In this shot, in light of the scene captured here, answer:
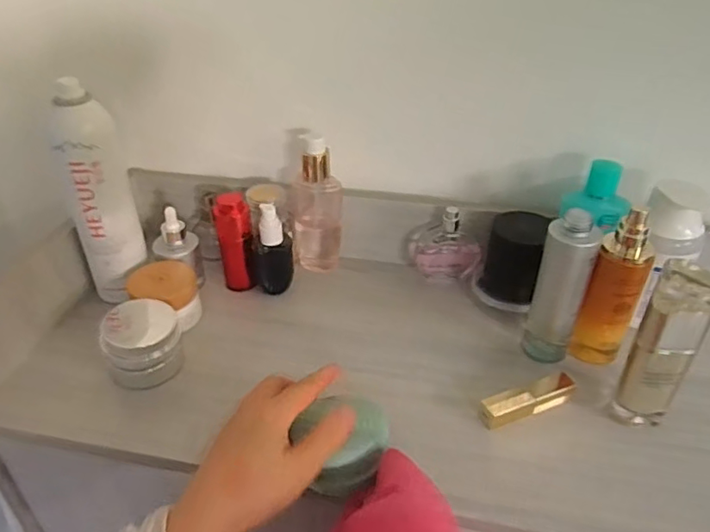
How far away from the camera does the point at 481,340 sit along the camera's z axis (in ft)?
1.793

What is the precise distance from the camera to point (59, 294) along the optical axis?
0.549 metres

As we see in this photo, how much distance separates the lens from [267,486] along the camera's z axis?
0.353m

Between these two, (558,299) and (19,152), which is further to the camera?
(19,152)

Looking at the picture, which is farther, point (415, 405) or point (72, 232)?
point (72, 232)

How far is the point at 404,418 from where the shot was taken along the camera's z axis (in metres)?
0.468

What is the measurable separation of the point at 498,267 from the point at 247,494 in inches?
13.52

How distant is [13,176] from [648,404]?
809mm

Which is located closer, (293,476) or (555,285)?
(293,476)

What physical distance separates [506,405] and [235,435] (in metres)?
0.218

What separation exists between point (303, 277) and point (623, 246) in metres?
0.322

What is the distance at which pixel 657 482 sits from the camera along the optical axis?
423 mm

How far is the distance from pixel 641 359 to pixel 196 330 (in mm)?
397

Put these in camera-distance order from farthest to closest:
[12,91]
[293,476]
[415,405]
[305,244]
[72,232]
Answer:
[12,91] > [305,244] > [72,232] > [415,405] > [293,476]

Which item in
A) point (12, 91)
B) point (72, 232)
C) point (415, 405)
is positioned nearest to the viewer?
point (415, 405)

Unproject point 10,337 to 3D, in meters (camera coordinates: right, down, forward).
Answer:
(-0.309, 0.065, 0.503)

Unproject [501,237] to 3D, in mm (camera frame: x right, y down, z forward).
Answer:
(144, -28, 551)

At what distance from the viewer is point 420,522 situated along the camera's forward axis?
0.336 metres

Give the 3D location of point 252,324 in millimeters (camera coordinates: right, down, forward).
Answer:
(-103, 60, 568)

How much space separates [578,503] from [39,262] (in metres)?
0.504

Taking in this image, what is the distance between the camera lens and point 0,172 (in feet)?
2.493

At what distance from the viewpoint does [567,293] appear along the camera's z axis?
483 mm

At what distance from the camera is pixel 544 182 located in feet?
1.932
